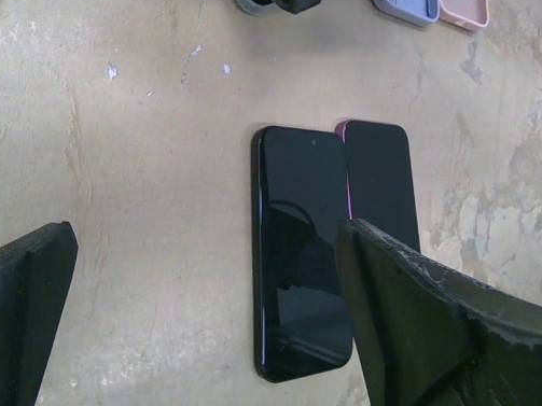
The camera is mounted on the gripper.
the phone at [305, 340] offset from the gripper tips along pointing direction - 1.9 cm
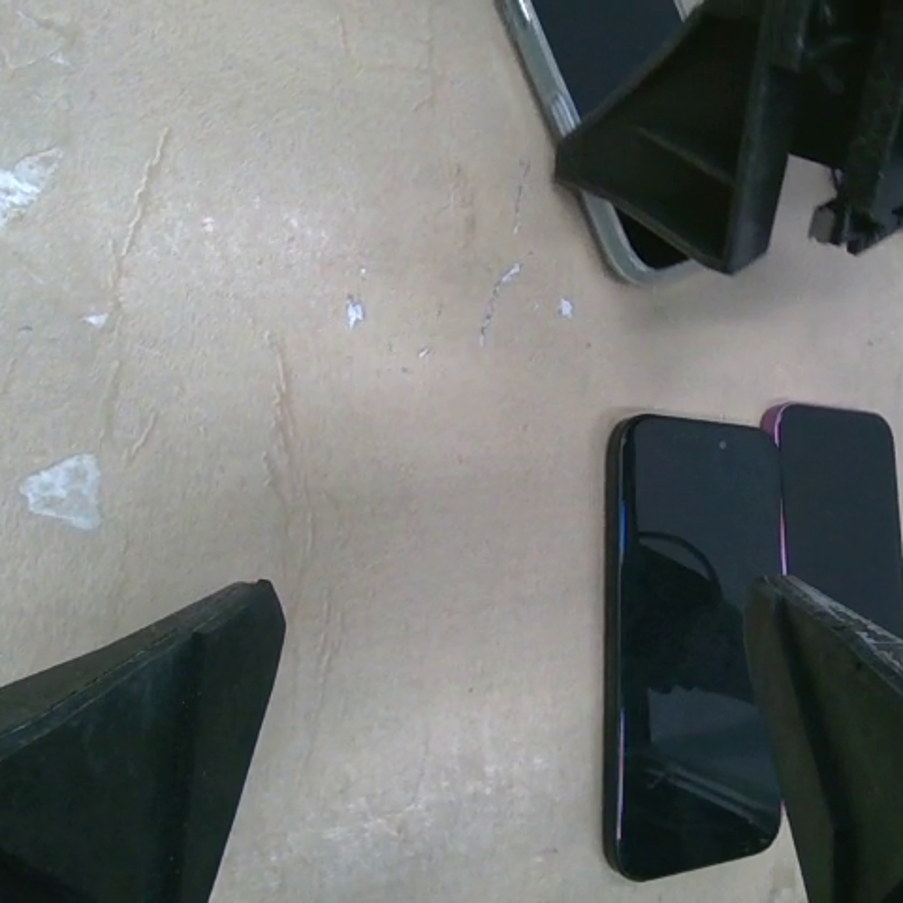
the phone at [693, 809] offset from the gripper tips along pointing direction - 1.1 cm
